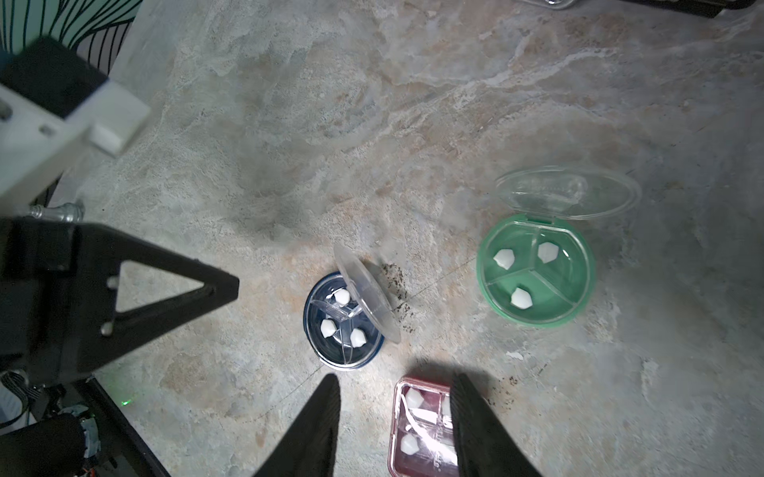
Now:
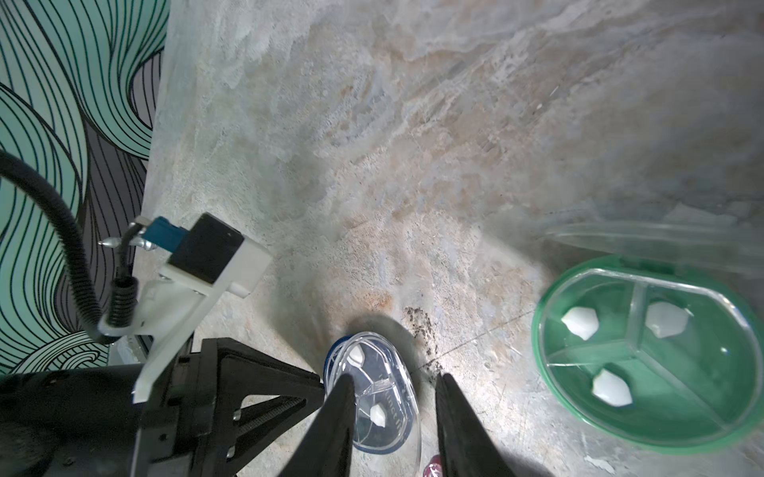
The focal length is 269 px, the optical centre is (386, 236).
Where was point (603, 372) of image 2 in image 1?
[516, 289]
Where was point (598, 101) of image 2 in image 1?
[513, 129]
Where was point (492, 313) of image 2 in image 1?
[449, 262]
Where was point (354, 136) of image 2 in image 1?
[346, 131]
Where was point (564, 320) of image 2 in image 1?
[494, 258]
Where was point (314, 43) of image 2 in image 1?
[315, 56]
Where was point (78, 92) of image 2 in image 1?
out of view
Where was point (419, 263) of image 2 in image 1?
[395, 229]
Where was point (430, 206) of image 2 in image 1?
[406, 187]
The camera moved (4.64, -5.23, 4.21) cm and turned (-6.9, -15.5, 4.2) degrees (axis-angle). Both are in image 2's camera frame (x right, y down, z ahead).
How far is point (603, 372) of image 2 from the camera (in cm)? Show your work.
Same point in image 1: (516, 289)
Lens distortion: small, but non-square pixels can throw off triangulation
Estimated depth ≈ 12.2 cm
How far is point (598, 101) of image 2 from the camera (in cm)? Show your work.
Same point in image 1: (513, 129)
Lens distortion: small, but non-square pixels can throw off triangulation
Estimated depth ≈ 12.7 cm
